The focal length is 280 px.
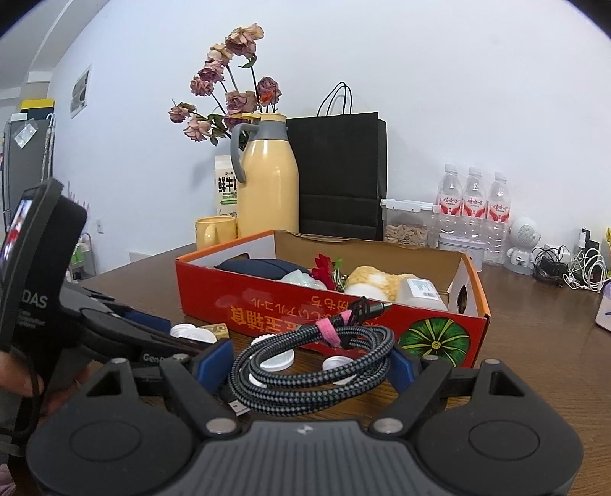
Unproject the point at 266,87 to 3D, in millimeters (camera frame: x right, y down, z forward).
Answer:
(-94, -442, 555)

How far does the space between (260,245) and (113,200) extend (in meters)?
1.303

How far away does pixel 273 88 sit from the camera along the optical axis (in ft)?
1.735

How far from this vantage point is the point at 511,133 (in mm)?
499

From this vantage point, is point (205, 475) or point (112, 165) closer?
point (205, 475)

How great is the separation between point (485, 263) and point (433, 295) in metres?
0.483

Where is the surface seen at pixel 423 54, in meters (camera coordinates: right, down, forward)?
(0.304, -0.577, 0.525)

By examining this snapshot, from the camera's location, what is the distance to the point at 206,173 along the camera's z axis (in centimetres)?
93.0

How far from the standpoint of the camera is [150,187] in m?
1.084

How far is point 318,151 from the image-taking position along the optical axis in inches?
25.11

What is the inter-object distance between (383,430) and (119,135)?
1.641m

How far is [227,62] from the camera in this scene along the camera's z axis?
0.571 meters

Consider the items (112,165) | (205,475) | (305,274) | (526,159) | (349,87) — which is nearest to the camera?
(205,475)

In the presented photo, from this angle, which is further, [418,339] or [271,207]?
[271,207]

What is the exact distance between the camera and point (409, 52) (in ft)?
1.761

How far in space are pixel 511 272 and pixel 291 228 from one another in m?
0.524

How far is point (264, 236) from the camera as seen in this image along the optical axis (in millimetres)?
476

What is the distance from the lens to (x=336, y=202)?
0.647 metres

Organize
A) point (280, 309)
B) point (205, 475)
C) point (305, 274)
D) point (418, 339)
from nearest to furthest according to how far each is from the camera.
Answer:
point (205, 475)
point (418, 339)
point (280, 309)
point (305, 274)

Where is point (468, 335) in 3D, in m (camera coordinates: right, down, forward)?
(0.125, 0.046, 0.190)

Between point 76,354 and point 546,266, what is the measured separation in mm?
806

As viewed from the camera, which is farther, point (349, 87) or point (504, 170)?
point (349, 87)

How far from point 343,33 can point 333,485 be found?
0.916 metres
